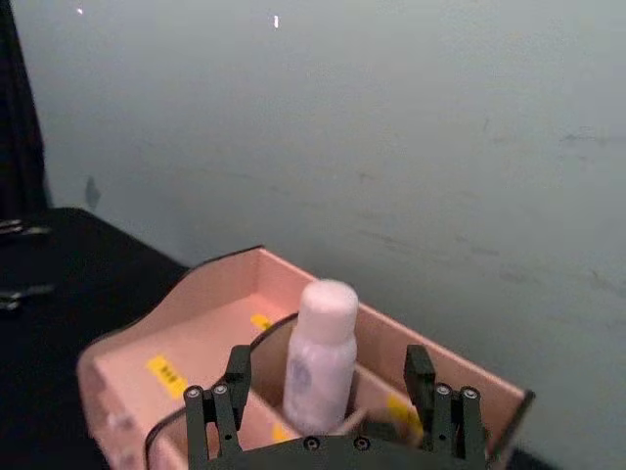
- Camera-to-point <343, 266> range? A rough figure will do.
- 45 cm
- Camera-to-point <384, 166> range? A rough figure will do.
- 38 cm
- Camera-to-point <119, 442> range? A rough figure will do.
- 32 cm
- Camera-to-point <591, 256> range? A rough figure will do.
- 30 cm
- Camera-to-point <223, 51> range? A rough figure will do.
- 47 cm
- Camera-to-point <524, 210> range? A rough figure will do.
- 32 cm
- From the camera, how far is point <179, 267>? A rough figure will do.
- 64 cm
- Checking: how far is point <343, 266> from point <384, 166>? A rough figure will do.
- 13 cm
